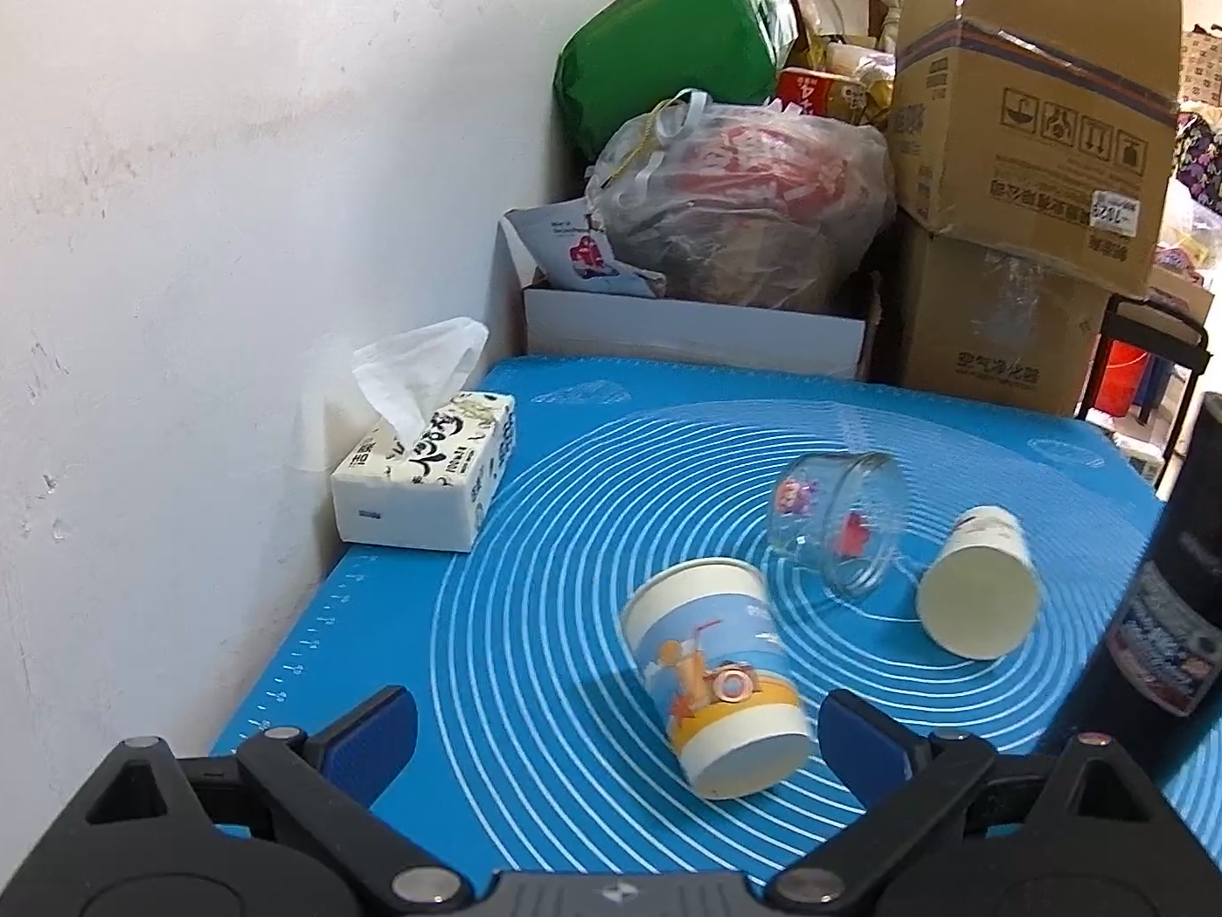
Would cropping away the left half of the photo leave the part of the tissue box seen at (422, 499) in it?
no
If the tissue box seen at (422, 499) were pushed a little toward the left edge of the frame, would it get farther from the centre?
yes
